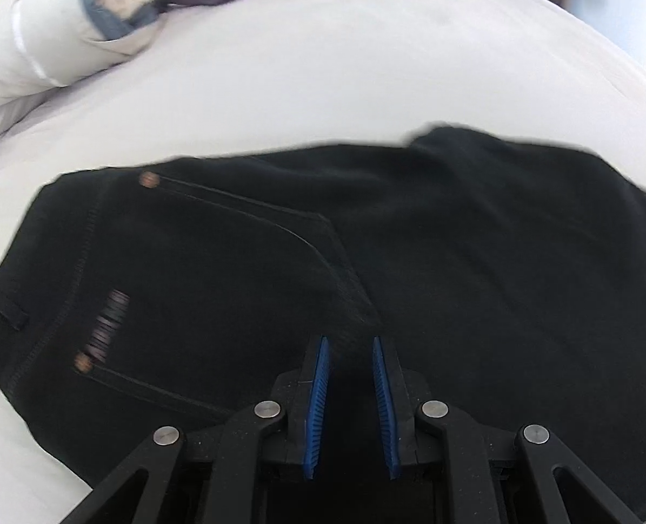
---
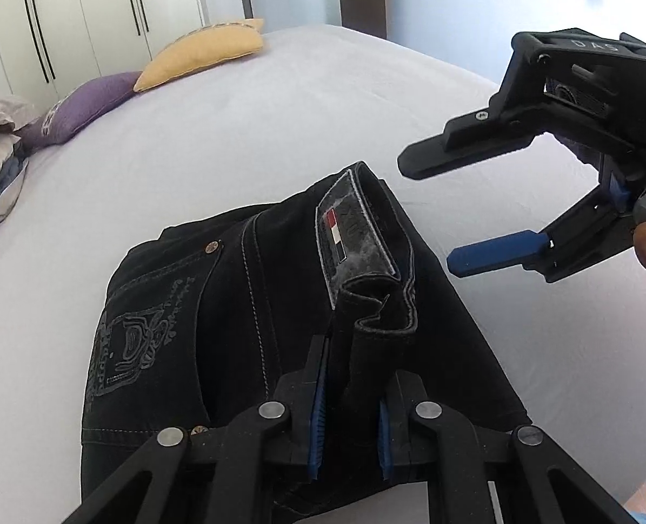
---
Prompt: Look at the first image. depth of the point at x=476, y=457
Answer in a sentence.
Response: Relative to the camera, the point at x=476, y=457 sits at a depth of 0.057m.

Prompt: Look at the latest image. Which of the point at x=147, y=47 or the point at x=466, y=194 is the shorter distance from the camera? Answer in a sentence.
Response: The nearer to the camera, of the point at x=147, y=47 and the point at x=466, y=194, is the point at x=466, y=194.

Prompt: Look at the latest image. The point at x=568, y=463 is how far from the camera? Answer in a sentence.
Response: From where the picture was taken, the point at x=568, y=463 is about 0.055m away.

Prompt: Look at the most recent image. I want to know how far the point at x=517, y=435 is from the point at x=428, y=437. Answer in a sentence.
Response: Between the point at x=517, y=435 and the point at x=428, y=437, the distance is 0.025m.

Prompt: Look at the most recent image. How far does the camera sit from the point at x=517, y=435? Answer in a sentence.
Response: The range from the camera to the point at x=517, y=435 is 0.070m.

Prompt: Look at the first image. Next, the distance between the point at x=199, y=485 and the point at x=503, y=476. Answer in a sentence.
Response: From the point at x=199, y=485 to the point at x=503, y=476 it is 0.075m.

